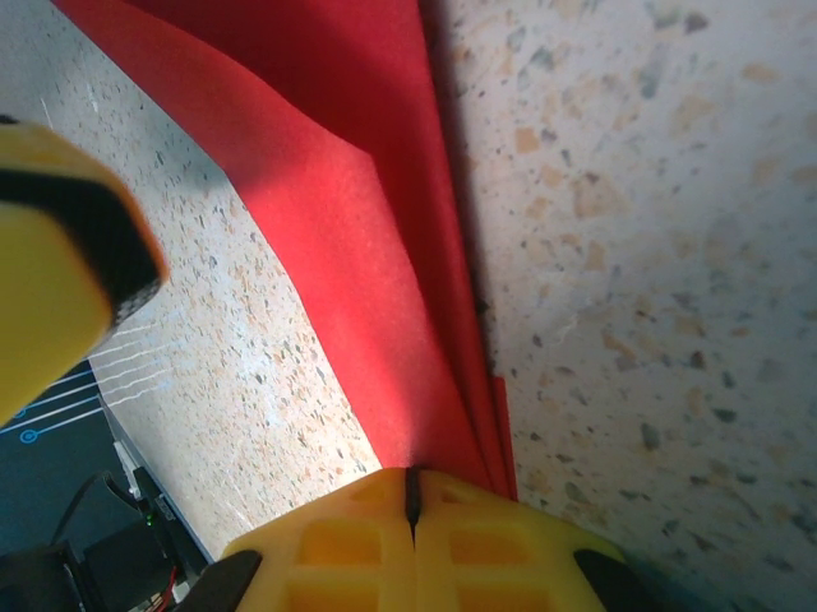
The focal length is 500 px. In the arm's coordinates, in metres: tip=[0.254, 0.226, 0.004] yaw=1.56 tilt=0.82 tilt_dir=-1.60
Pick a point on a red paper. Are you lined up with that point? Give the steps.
Red paper: pixel (304, 96)
Spot straight below the gripper: (427, 489)
Gap right in the picture ~ -0.020 m
Gap up in the picture ~ 0.069 m
Picture right, in the arm's axes = (cos(yaw), sin(yaw)) = (cos(1.56), sin(1.56)) = (0.011, 1.000)
Picture up, in the arm's axes = (-sin(yaw), cos(yaw)) = (-1.000, 0.011)
Move = gap right * picture right + gap up * picture up = -0.020 * (0.011, 1.000) + 0.069 * (-1.000, 0.011) = (-0.069, -0.019) m
Target = tip + move = (0.254, 0.226) + (-0.069, -0.019) = (0.185, 0.207) m
Length of the move = sqrt((-0.069)**2 + (-0.019)**2) = 0.072 m
Lined up (within 0.02 m)? 0.072 >= 0.02, so no
